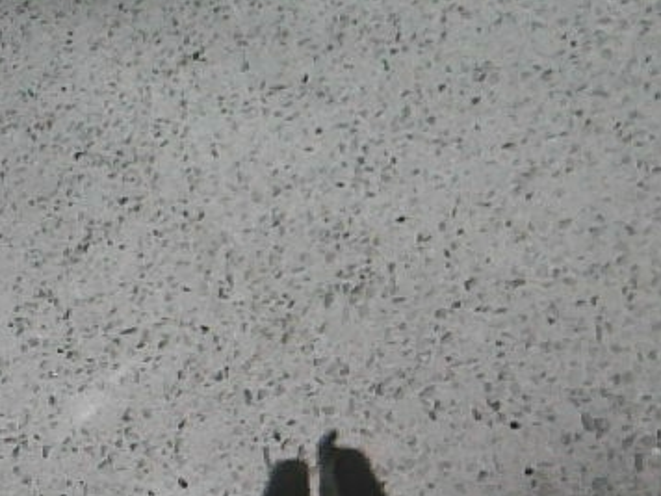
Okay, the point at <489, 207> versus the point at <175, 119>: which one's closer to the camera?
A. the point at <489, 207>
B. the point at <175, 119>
A. the point at <489, 207>

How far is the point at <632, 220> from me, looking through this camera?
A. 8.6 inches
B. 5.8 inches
A. 8.6 inches

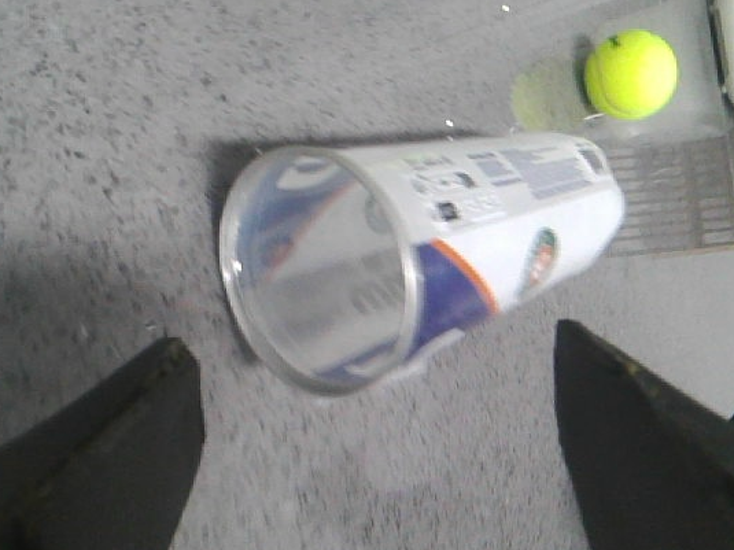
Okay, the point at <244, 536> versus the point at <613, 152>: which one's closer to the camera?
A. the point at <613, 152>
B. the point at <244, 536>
B. the point at <244, 536>

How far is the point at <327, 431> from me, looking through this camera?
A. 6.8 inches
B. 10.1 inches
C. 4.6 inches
B. 10.1 inches

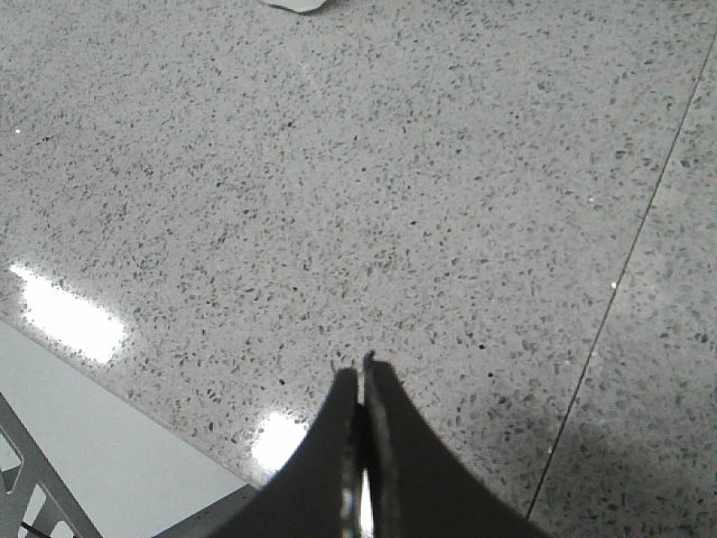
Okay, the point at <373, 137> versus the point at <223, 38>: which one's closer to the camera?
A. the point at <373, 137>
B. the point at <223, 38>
A. the point at <373, 137>

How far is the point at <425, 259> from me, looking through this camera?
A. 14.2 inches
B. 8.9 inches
B. 8.9 inches

